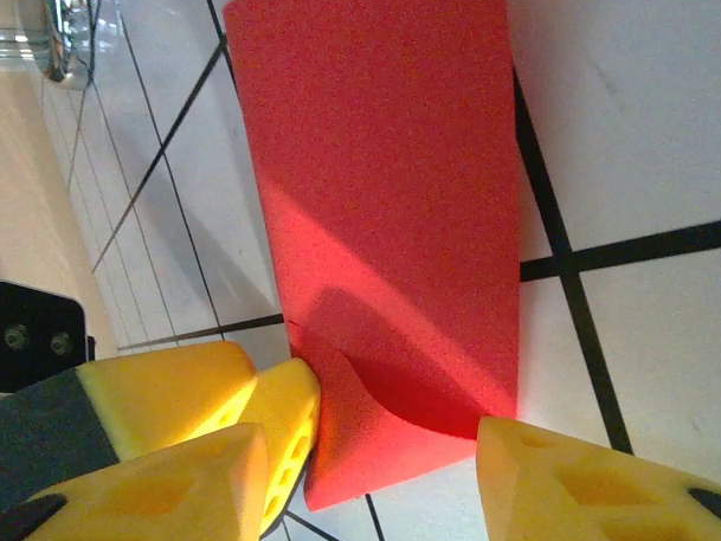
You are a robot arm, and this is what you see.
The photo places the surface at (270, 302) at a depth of 19.0 cm.
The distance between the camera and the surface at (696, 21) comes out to 6.2 cm.
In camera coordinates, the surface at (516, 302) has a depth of 9.5 cm.
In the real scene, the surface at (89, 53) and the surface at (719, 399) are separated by 36.7 cm, point to point.
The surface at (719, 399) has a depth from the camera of 7.1 cm.
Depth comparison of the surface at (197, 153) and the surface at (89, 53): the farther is the surface at (89, 53).
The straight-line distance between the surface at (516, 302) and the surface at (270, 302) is 11.7 cm.
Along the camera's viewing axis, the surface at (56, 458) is 10.5 cm out.
